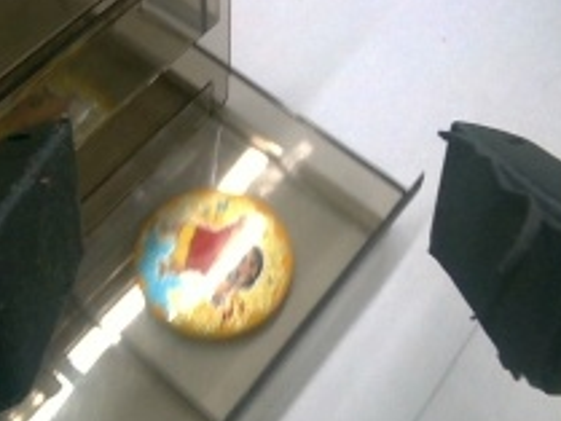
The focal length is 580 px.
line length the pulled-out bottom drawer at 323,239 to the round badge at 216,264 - 3 centimeters.
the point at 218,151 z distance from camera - 18 centimeters.
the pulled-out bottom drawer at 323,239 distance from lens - 17 centimeters.
